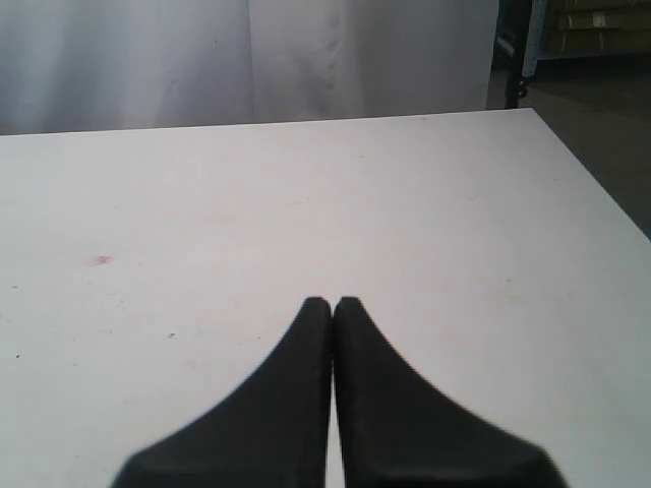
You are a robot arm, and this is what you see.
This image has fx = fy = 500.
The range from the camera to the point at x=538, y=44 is 282 centimetres.
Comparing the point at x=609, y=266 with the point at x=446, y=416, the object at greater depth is the point at x=609, y=266.
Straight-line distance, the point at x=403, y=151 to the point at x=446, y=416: 54 centimetres.
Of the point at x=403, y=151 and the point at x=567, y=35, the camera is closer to the point at x=403, y=151.
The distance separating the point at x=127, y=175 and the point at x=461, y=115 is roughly 43 centimetres.
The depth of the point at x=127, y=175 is 58 centimetres.
